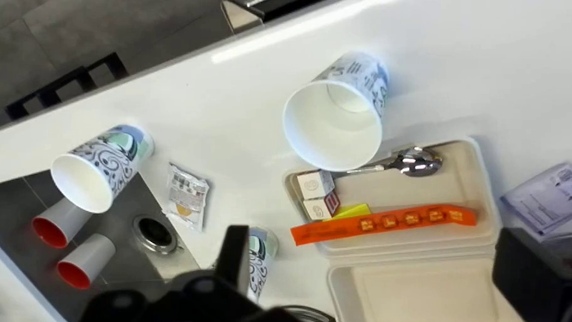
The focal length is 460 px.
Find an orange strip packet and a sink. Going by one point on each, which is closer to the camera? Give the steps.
Orange strip packet: pixel (393, 222), depth ≈ 54.4 cm
Sink: pixel (7, 200), depth ≈ 100.9 cm
Compare the depths: 54.4 < 100.9
Closer to the camera: orange strip packet
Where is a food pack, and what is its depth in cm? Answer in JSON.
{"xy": [424, 297], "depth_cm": 60.2}
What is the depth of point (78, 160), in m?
0.544
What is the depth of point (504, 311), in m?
0.549
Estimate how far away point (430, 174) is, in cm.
48.4
